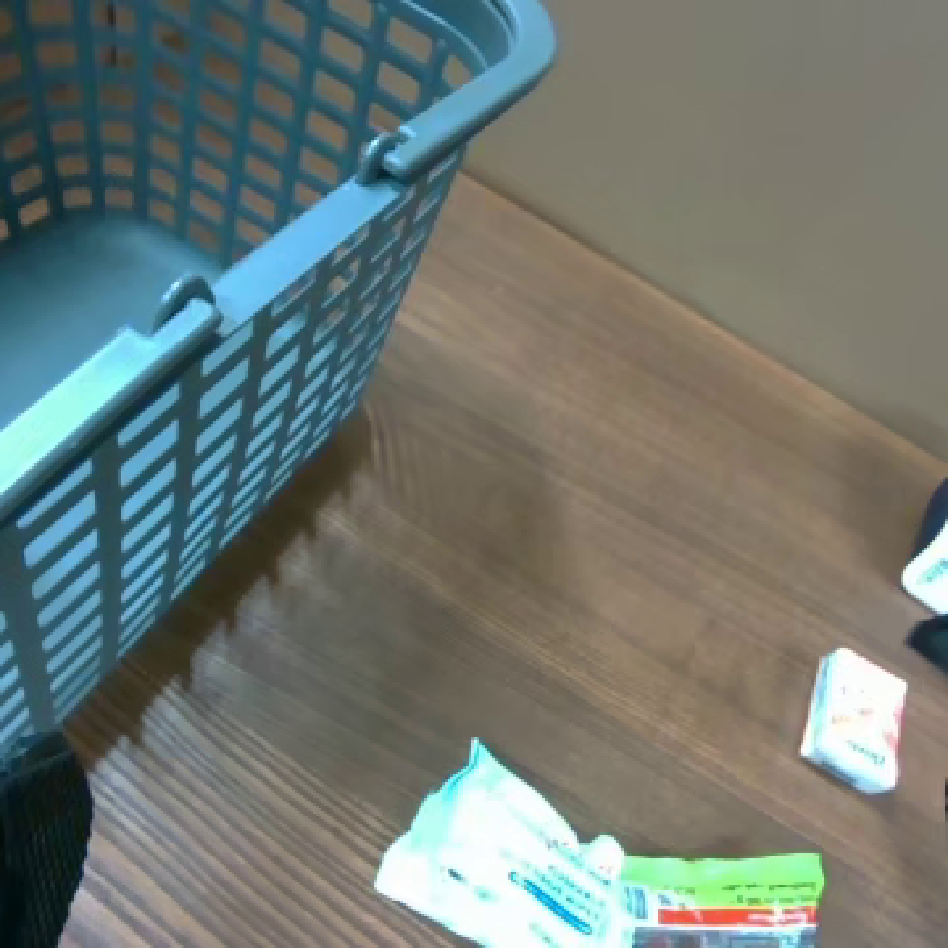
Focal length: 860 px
How much space is there between your fingertips and the green packet, in inches? Round it. Tell me briefly. -> 15 inches.
